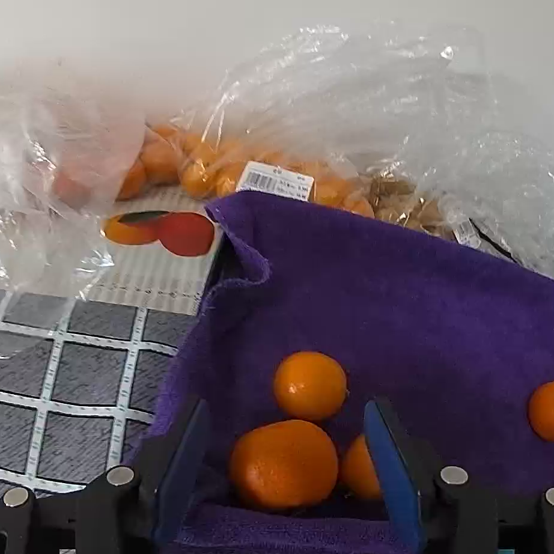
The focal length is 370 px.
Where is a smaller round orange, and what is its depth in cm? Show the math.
Position in the image: (309, 384)
Opposite edges: (273, 378), (347, 394)
Size in the image = sqrt((347 - 273)**2 + (394 - 378)**2) = 76 px
Real size ~ 3.5 cm
Depth = focal length * real size / size in the image = 370 * 3.5 / 76 = 17.0 cm
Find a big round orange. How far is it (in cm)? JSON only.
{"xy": [284, 464], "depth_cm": 12.2}
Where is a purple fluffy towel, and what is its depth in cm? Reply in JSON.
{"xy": [413, 301], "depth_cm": 25.7}
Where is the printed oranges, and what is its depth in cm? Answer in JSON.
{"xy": [157, 232], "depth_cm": 25.4}
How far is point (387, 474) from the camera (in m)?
0.090
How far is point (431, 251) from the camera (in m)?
0.263
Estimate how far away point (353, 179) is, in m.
0.309
